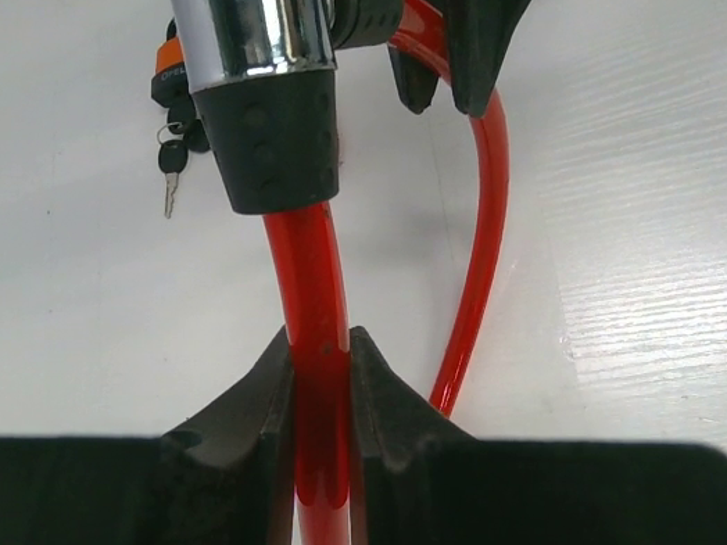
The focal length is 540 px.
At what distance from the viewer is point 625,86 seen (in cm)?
27.1

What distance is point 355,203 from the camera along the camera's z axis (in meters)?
0.309

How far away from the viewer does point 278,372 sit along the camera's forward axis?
0.106 meters

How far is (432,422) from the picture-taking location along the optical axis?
0.274 feet

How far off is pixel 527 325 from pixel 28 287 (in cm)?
35.4

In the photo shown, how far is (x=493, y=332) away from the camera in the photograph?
0.883 feet

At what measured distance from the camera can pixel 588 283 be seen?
258mm

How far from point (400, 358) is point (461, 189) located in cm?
9.5

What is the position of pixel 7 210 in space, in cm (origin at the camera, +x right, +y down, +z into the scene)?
(-28.6, -5.0, 41.6)

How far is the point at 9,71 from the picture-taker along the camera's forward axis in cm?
45.3

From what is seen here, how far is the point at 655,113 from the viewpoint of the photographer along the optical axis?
263mm

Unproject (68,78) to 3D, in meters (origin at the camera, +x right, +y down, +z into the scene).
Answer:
(-0.239, -0.158, 0.422)

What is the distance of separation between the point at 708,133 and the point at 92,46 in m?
0.429

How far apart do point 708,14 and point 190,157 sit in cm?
30.2

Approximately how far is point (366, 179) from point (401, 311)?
7.9 cm

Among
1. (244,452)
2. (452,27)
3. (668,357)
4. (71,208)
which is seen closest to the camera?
(244,452)

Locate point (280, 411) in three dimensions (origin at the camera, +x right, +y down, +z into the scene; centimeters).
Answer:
(-1.3, 2.3, 8.7)

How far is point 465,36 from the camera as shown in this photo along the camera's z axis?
0.140m

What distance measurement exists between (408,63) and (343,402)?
9.7 centimetres

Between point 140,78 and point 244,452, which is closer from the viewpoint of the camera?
point 244,452

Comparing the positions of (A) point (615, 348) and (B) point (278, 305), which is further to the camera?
(B) point (278, 305)

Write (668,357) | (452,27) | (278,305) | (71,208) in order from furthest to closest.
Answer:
(71,208), (278,305), (668,357), (452,27)
